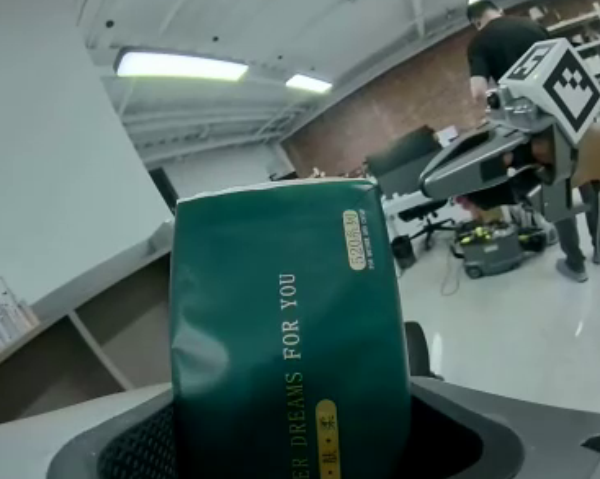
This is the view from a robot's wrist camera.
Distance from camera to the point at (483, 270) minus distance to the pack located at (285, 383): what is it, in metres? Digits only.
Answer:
1.69
